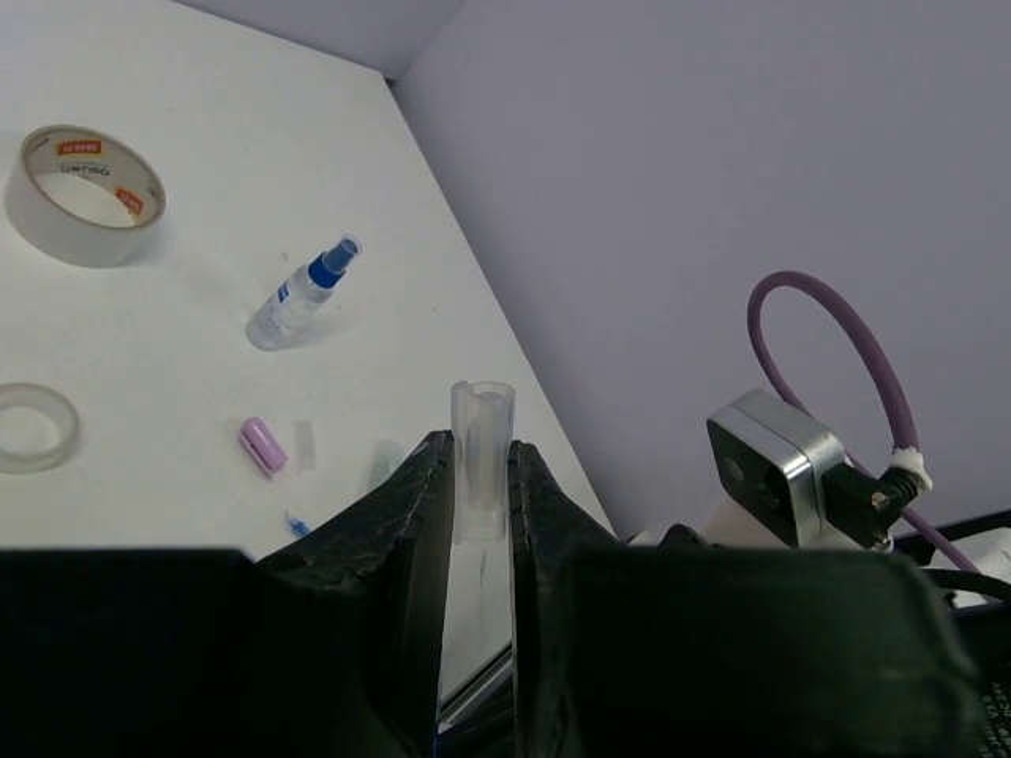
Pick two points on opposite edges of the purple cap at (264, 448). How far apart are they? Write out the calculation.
Actual span ≈ 4.2 cm
Edge pixels: (243, 422), (280, 468)
Span in the image = √((280 - 243)² + (468 - 422)²) = 59 px
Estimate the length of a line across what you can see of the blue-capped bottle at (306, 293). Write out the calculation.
Actual span ≈ 2.9 cm
Edge pixels: (289, 277), (318, 305)
Span in the image = √((318 - 289)² + (305 - 277)²) = 40 px
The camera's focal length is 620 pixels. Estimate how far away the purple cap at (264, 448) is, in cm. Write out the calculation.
Distance = focal length × actual span / span in the image = 620 × 4.2 / 59 = 44.1 cm
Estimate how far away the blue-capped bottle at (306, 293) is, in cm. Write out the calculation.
Distance = focal length × actual span / span in the image = 620 × 2.9 / 40 = 45.0 cm
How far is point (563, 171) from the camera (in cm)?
75.7
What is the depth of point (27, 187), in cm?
38.1
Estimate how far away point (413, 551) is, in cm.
8.2
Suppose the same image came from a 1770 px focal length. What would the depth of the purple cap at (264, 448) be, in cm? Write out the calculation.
Distance = focal length × actual span / span in the image = 1770 × 4.2 / 59 = 126.0 cm
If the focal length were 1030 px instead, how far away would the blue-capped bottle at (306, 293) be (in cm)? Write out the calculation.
Distance = focal length × actual span / span in the image = 1030 × 2.9 / 40 = 74.7 cm
